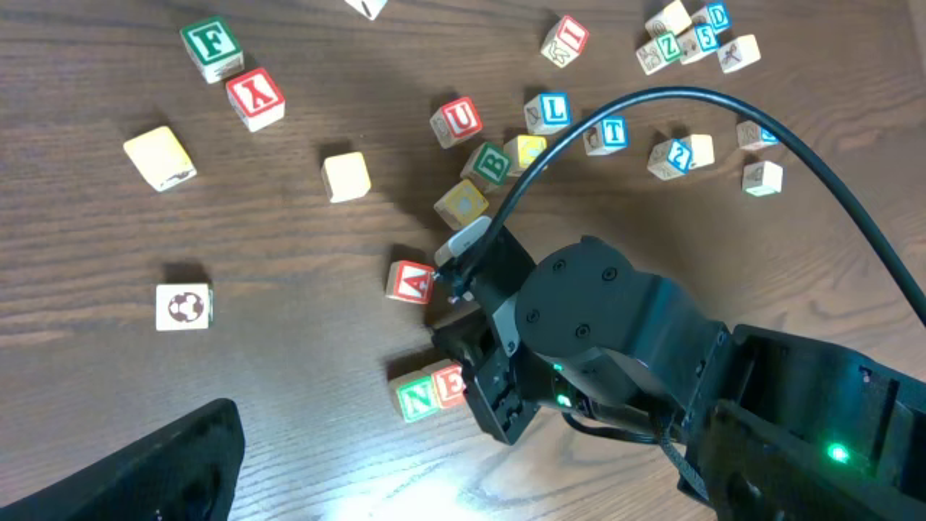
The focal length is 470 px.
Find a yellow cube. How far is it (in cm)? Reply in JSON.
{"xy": [460, 204], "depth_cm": 39.7}
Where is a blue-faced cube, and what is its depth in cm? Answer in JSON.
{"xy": [605, 138], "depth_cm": 45.9}
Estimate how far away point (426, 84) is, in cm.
42.6
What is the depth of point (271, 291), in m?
0.36
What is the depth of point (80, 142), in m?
0.33
